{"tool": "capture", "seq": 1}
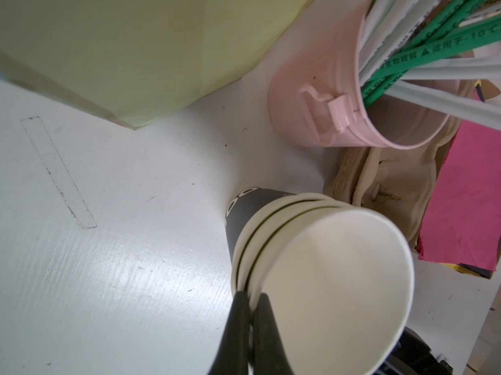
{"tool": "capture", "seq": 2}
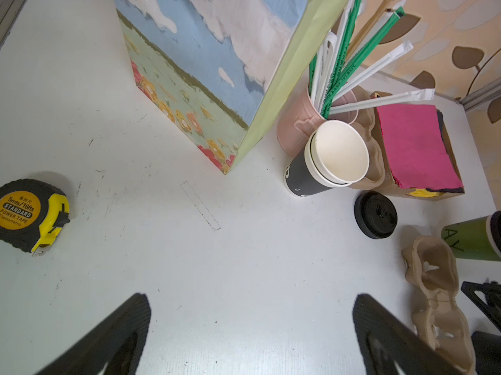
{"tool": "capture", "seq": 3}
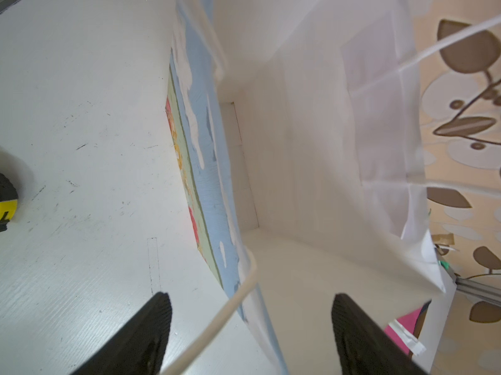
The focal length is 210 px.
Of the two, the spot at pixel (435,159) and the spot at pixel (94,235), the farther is the spot at pixel (435,159).
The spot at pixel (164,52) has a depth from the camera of 317 mm.
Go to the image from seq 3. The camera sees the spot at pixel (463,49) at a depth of 275 mm.
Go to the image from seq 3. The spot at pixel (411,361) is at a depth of 59 mm.
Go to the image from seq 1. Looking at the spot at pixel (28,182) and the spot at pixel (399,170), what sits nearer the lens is the spot at pixel (28,182).
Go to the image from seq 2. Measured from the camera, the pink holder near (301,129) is 347 mm away.
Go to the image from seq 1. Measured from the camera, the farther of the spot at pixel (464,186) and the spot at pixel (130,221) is the spot at pixel (464,186).
